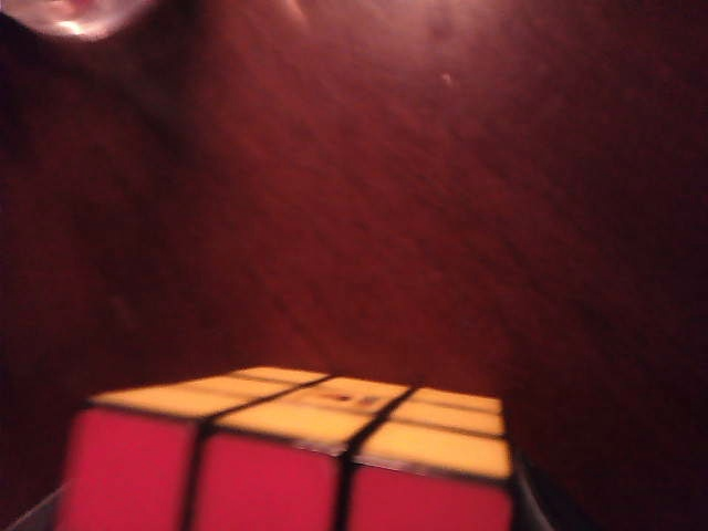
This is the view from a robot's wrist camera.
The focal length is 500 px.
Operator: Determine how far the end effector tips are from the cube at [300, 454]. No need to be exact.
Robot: The gap from the gripper tips to the cube at [300, 454] is around 4 centimeters.
